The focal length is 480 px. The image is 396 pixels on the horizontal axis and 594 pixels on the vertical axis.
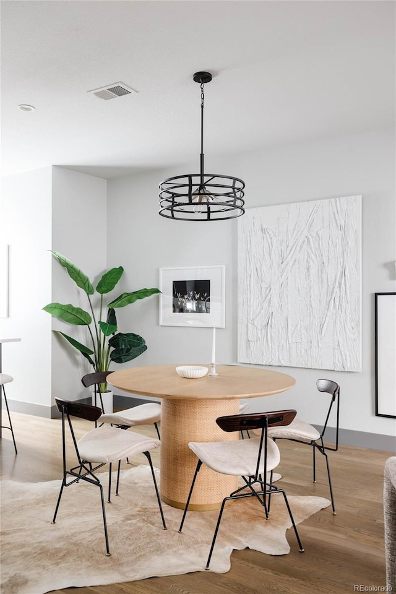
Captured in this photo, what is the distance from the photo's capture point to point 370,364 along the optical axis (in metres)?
4.17

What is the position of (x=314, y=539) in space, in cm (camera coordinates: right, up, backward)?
(63, -132, -258)

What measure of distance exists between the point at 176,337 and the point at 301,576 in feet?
10.9

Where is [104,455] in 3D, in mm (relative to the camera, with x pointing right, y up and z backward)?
(-487, -829, -2488)

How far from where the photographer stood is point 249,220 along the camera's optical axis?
4.81 m

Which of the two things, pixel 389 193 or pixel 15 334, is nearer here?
pixel 389 193

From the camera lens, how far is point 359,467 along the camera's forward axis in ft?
12.2

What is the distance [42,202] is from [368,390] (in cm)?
398

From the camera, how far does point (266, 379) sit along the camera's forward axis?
306cm

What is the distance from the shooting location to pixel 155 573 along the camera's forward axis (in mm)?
2246

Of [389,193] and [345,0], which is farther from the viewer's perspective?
[389,193]

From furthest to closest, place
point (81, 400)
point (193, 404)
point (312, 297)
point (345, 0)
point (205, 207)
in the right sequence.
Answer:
point (81, 400) > point (312, 297) > point (205, 207) > point (193, 404) > point (345, 0)

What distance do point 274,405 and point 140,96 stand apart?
3.03m

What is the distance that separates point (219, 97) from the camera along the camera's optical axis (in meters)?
3.52

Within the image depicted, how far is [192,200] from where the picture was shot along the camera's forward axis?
9.52ft

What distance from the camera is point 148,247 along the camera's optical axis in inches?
222

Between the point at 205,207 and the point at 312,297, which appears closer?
the point at 205,207

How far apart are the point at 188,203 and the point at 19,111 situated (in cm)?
192

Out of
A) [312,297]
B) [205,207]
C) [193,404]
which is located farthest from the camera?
[312,297]

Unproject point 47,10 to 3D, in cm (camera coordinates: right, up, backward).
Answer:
(-78, 148, -246)

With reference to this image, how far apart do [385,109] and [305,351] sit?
85.0 inches

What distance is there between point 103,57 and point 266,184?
226 cm

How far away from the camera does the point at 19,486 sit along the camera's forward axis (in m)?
3.32
